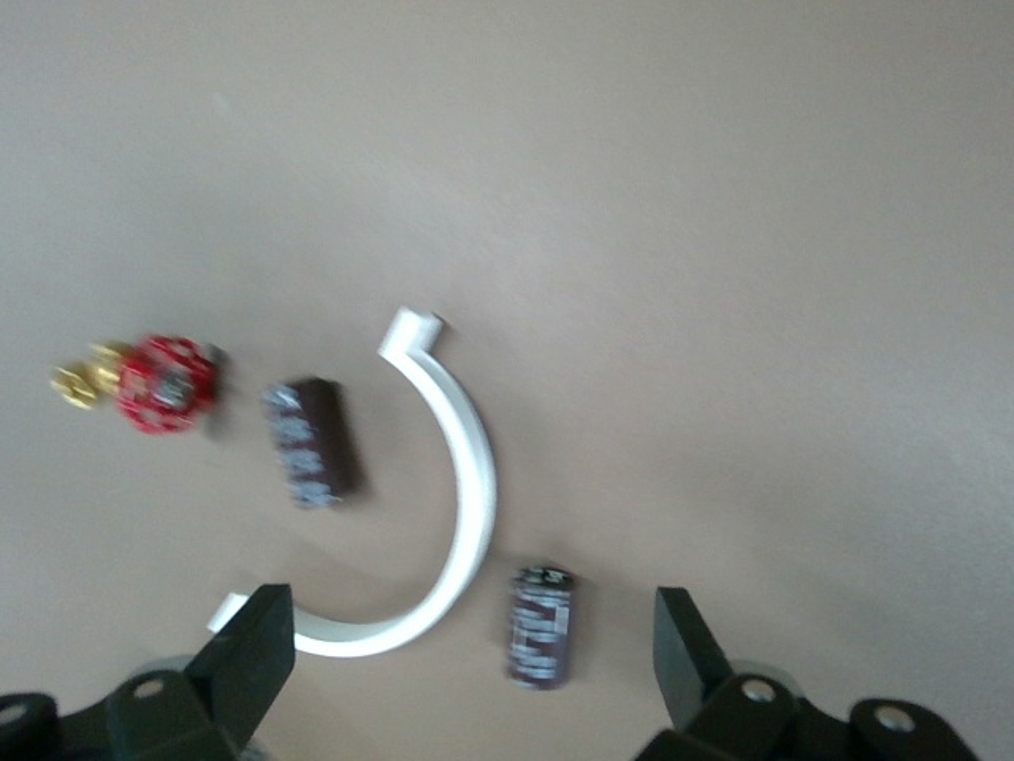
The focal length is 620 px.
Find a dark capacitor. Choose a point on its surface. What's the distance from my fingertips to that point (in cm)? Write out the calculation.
Where the fingertips would meet: at (473, 619), depth ~ 16.4 cm
Dark capacitor: at (541, 627), depth ~ 26.8 cm
Ahead = object depth - fingertip depth = 26.8 - 16.4 = 10.4 cm
Right of the fingertips ~ 2.3 cm
Down from the fingertips ~ 4.2 cm
Distance = sqrt(ahead**2 + right**2 + down**2) = sqrt(10.4**2 + 2.3**2 + 4.2**2) = 11.4 cm
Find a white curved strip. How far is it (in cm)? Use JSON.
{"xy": [463, 474], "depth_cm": 27.6}
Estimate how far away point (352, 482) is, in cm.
31.3
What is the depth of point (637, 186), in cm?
27.4
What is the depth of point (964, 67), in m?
0.240
